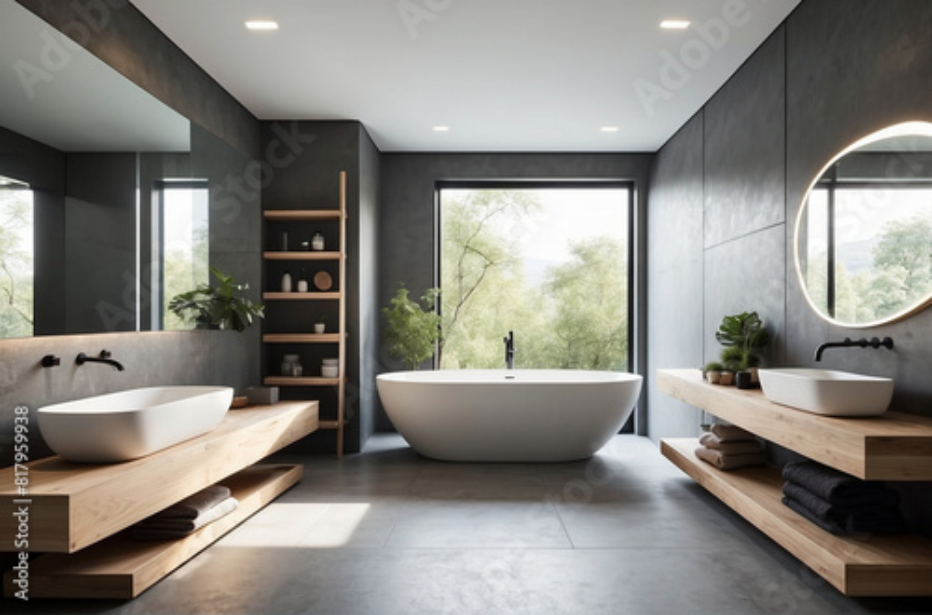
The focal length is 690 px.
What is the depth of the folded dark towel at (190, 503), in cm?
343.2
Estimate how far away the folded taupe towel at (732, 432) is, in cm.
402.3
